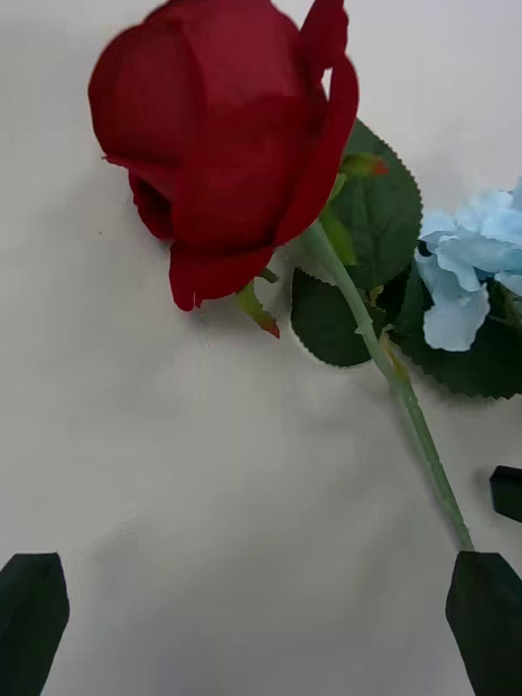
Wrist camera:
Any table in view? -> yes
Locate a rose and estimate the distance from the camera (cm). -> (224, 139), 10.6 cm
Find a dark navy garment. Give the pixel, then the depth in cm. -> The camera can't see the dark navy garment from here.
